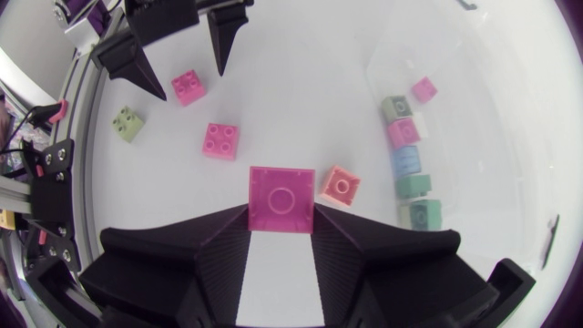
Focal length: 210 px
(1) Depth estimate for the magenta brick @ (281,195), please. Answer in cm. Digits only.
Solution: 9.8
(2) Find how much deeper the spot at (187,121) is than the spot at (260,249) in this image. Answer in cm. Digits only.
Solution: 2.8
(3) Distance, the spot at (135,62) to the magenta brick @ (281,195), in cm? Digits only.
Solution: 16.8
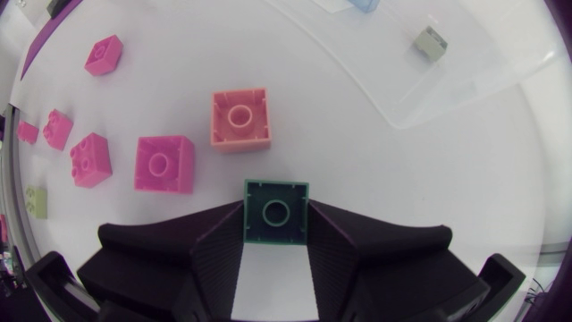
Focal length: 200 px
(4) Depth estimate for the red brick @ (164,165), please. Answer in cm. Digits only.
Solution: 10.3
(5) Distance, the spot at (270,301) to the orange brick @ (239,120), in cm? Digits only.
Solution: 11.3
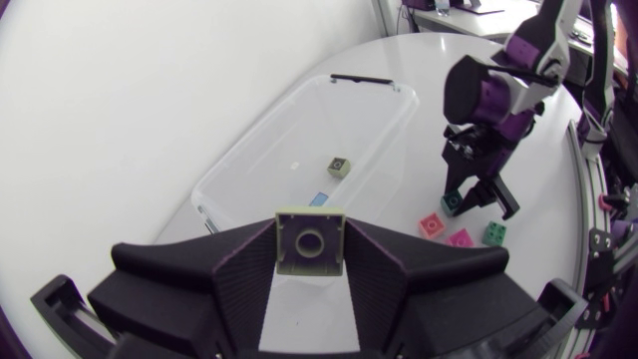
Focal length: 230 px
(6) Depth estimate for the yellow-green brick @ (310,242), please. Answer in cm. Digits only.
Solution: 9.6
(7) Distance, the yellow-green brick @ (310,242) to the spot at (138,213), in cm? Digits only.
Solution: 60.8
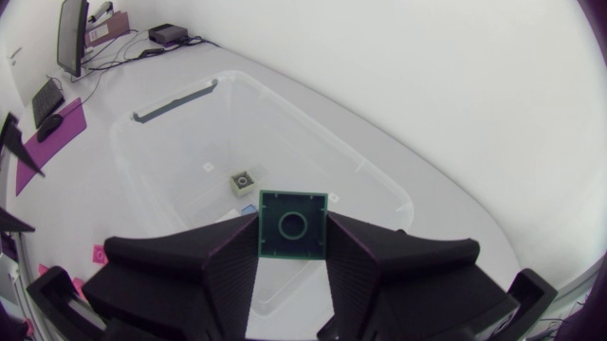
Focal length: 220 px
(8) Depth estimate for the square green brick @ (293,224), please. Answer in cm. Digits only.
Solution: 9.6
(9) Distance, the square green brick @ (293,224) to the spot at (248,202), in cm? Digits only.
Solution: 26.1
